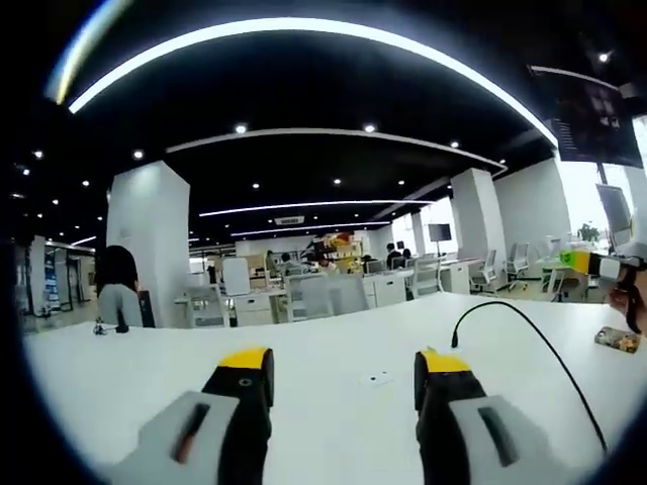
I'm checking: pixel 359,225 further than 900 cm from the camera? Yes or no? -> No.
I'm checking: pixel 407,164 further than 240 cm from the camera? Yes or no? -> Yes.
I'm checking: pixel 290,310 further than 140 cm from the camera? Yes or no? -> Yes.
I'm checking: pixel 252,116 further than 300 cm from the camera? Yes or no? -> No.
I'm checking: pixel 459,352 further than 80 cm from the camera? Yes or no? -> No.
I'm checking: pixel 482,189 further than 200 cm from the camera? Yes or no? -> Yes.
